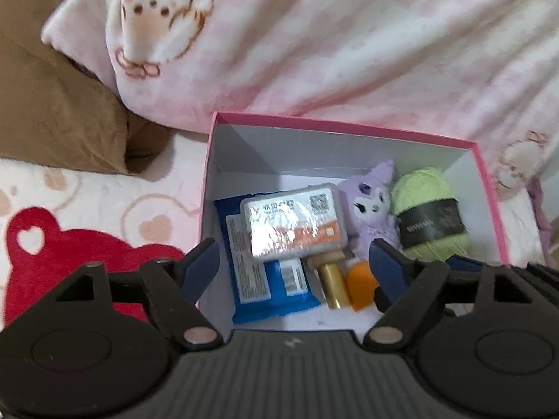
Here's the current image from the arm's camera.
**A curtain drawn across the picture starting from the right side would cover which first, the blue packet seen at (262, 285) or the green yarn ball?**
the green yarn ball

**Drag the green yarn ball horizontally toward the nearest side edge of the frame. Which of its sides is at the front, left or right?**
right

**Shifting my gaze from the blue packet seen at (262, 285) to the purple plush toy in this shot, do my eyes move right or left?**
right

